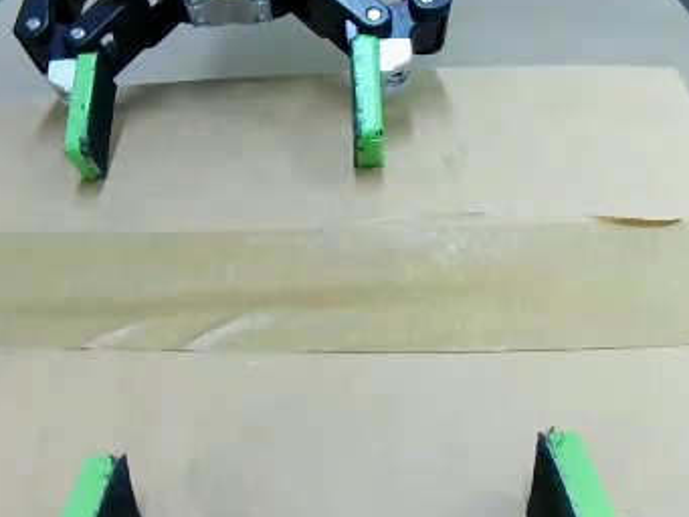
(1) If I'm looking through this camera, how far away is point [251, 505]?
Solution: approx. 14.6 cm
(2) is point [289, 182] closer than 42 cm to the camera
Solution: yes
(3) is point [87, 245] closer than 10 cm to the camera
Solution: no
